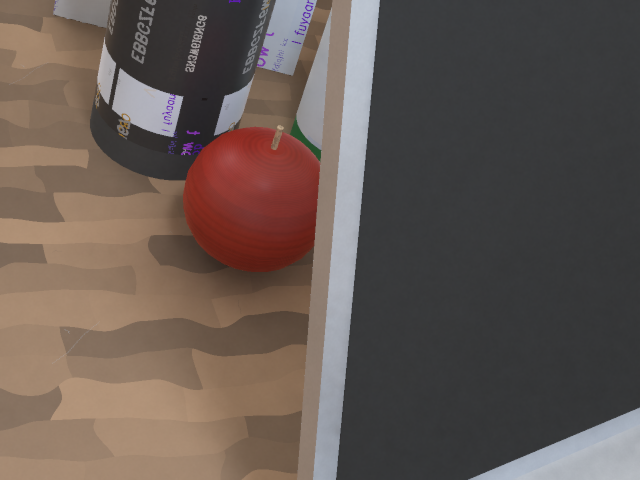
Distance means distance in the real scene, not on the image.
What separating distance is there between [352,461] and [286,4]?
272 mm

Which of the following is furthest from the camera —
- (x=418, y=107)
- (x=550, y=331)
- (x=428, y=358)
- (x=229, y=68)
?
(x=229, y=68)

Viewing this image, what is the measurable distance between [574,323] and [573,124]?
78 mm

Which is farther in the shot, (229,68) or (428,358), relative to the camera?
(229,68)

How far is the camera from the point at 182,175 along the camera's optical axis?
1.599 feet

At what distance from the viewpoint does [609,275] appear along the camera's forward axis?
389mm

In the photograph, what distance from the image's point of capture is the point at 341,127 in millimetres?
291

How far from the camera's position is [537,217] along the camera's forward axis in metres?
0.35

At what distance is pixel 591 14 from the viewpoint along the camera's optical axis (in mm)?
331

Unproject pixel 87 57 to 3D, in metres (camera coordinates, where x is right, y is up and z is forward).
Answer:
(-0.112, 0.088, 0.536)

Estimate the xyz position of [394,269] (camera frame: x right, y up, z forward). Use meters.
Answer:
(0.022, -0.009, 0.323)

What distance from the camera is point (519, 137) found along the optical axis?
333 mm

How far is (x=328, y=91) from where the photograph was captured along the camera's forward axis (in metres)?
0.29

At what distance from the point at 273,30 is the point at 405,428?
0.865ft

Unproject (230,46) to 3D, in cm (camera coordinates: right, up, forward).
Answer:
(-3.6, 7.7, 44.6)

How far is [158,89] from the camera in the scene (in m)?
0.46

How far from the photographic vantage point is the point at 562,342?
1.271ft

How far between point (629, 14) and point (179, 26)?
0.18m

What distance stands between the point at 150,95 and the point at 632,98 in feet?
0.65

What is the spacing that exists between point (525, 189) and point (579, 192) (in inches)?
1.04

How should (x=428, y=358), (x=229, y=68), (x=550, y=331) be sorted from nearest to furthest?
(x=428, y=358) < (x=550, y=331) < (x=229, y=68)

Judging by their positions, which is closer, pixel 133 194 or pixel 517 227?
pixel 517 227
